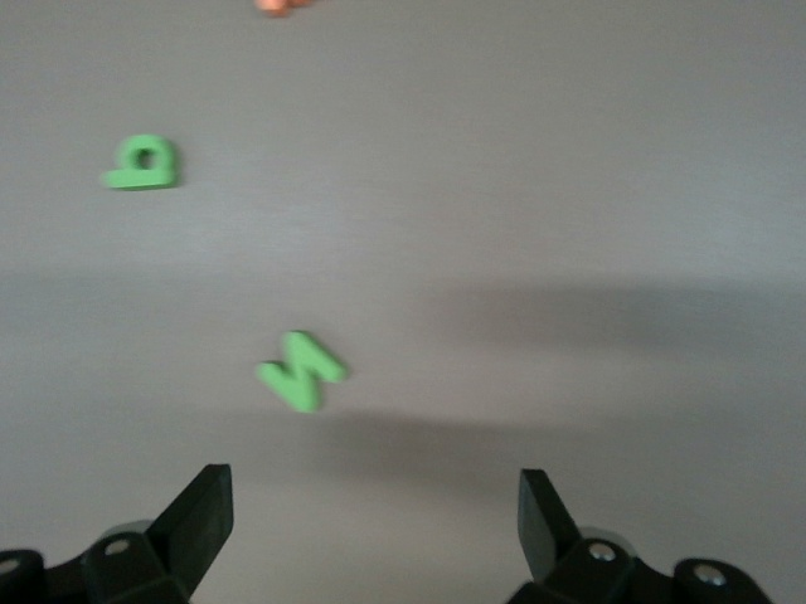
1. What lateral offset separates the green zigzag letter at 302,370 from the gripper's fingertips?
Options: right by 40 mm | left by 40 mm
left by 40 mm
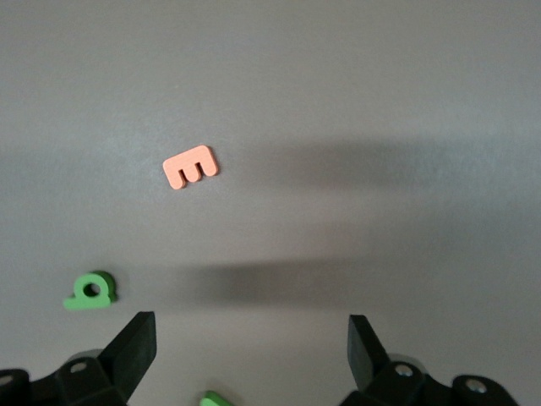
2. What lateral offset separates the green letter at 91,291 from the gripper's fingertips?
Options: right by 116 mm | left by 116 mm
left by 116 mm
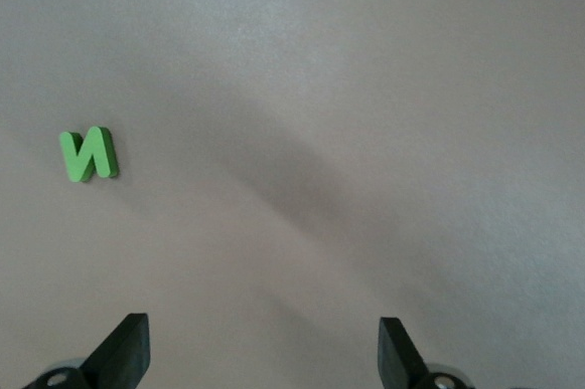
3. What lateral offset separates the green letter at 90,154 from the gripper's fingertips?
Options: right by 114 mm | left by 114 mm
left by 114 mm
